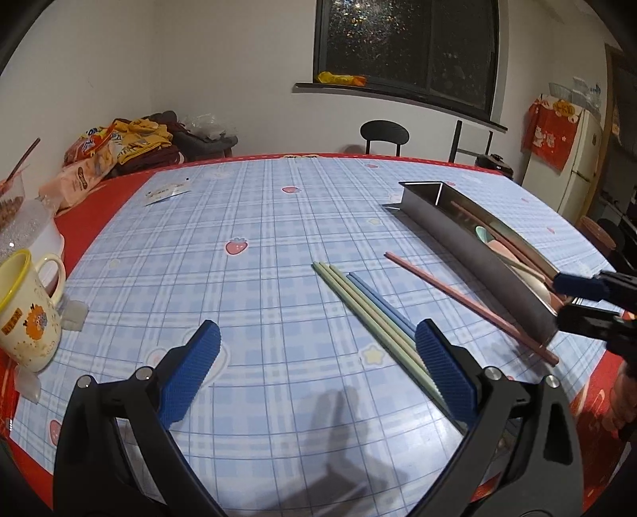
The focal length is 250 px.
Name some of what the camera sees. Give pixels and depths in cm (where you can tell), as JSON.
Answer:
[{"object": "yellow-rimmed mug", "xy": [28, 310]}, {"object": "pink chopstick", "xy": [470, 302], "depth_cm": 19.8}, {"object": "fridge", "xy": [573, 167]}, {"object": "steel utensil tray", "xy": [470, 247], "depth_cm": 23.1}, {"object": "white bowl", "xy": [39, 241]}, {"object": "black chair", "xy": [384, 135], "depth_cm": 106.8}]

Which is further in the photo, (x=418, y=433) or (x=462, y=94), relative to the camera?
(x=462, y=94)

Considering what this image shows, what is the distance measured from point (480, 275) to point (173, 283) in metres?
0.32

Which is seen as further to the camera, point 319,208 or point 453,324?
point 319,208

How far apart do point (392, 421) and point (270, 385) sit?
8.2 centimetres

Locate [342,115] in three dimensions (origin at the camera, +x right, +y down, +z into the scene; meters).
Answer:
(0.130, -0.737, 1.142)

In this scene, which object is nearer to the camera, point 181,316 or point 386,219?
point 181,316

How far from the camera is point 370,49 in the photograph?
100.6 centimetres

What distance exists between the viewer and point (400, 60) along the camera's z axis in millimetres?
1063

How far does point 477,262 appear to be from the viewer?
0.737 ft

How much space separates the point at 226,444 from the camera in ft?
0.34

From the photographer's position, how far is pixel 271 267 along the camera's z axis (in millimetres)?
231

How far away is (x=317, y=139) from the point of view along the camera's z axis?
1.20 m

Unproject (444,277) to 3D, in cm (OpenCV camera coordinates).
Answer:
(13.2, 2.3, 23.1)

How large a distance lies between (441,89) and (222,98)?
53.95 inches

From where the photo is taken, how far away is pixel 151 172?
1.549 ft

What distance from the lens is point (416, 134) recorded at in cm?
126.5

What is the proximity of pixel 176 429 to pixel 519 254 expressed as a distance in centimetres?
38.1
